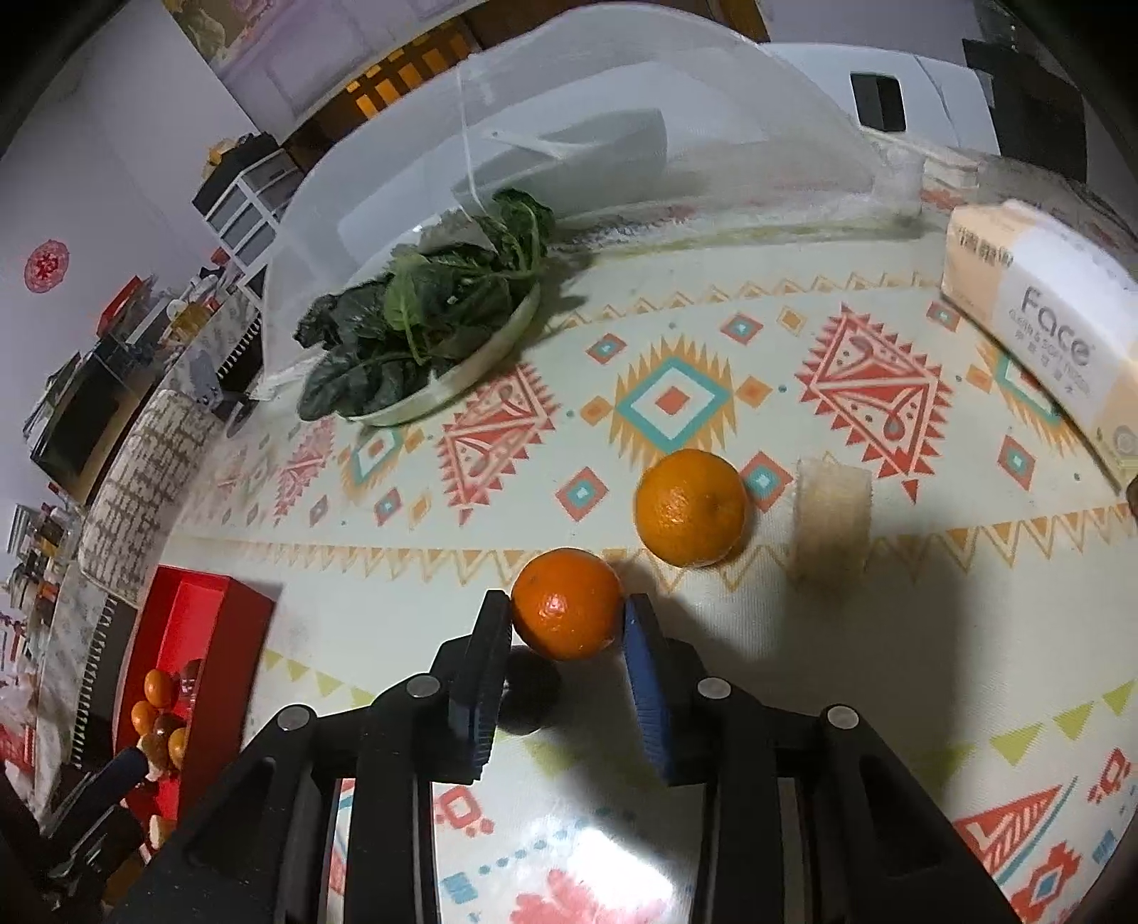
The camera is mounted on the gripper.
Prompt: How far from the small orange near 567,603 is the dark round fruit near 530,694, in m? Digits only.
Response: 0.03

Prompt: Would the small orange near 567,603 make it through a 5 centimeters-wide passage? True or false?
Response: true

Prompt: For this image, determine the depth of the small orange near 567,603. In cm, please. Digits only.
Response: 11

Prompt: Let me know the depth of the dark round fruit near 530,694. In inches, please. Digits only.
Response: 5

